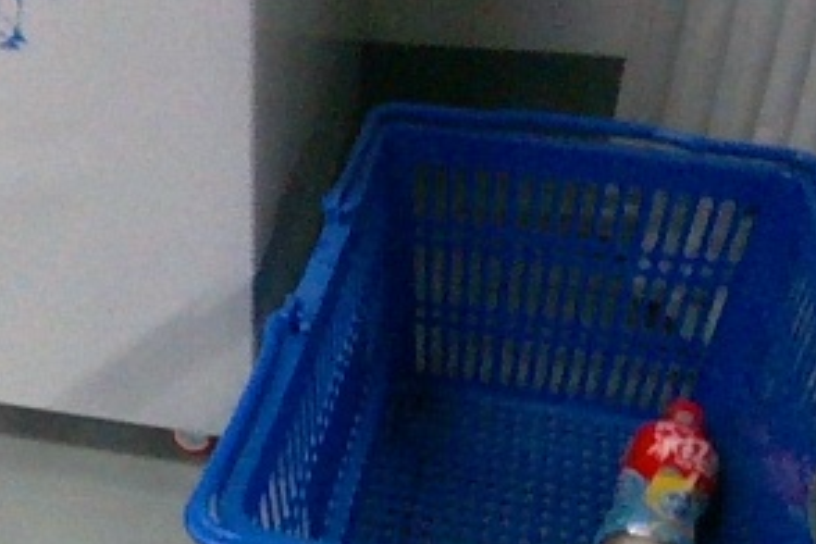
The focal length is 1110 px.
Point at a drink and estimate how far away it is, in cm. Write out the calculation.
Location: (653, 512)
Endpoints: (617, 493), (703, 513)
Size in pixels = √((703 − 617)² + (513 − 493)²) = 88 px
Physical size ≈ 5.6 cm
Distance = focal length × physical size / size in pixels = 1110 × 5.6 / 88 = 70.6 cm
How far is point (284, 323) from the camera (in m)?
0.626
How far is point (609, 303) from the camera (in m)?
0.841
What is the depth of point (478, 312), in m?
0.871
